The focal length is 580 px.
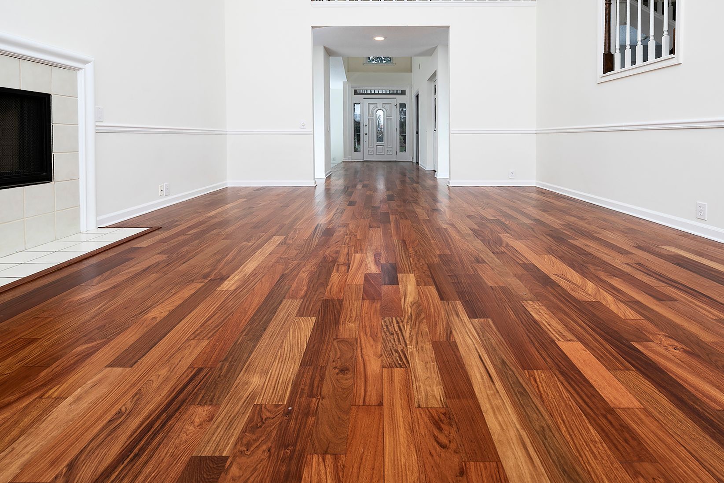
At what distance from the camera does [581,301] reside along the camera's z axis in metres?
2.27

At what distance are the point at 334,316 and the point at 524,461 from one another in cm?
110

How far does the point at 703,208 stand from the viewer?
12.3 ft

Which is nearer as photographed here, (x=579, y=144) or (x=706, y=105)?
(x=706, y=105)

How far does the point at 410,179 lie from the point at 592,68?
4041mm

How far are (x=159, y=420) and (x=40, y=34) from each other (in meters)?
3.21

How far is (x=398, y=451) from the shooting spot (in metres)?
1.17

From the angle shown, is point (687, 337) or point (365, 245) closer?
point (687, 337)

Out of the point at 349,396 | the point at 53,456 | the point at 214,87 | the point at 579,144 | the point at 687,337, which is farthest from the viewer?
the point at 214,87

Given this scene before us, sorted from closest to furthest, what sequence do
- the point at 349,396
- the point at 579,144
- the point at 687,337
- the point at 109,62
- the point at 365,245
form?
1. the point at 349,396
2. the point at 687,337
3. the point at 365,245
4. the point at 109,62
5. the point at 579,144

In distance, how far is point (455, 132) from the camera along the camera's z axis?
793cm

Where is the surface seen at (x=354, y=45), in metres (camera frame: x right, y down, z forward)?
(-0.11, -3.03, 8.93)

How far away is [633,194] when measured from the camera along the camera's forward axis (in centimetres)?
481

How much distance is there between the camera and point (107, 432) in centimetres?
127

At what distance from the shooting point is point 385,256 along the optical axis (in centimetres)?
324

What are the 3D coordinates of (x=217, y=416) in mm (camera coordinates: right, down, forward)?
(-332, 403, 1337)

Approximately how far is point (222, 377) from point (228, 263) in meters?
1.56

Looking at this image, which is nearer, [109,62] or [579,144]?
[109,62]

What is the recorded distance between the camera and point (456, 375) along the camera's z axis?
1559 mm

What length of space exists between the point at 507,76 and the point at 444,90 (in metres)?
1.35

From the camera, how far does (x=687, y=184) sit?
3954mm

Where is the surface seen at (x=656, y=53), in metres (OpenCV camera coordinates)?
(2.99, -1.91, 5.83)

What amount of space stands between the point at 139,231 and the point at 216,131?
3.65 m
